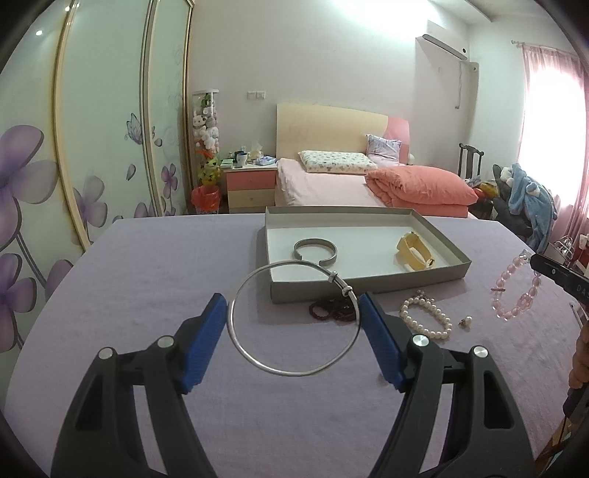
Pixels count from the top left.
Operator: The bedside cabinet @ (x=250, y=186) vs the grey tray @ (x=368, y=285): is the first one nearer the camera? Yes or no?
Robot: no
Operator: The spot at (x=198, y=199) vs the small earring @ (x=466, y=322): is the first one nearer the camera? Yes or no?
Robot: no
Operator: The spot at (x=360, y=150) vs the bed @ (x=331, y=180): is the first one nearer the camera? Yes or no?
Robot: no
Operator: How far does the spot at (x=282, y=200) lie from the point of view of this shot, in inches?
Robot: about 63.9 inches
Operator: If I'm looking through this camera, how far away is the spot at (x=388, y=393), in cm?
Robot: about 16.5 centimetres
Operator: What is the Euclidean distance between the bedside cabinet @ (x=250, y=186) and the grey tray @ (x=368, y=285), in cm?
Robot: about 182.9 centimetres
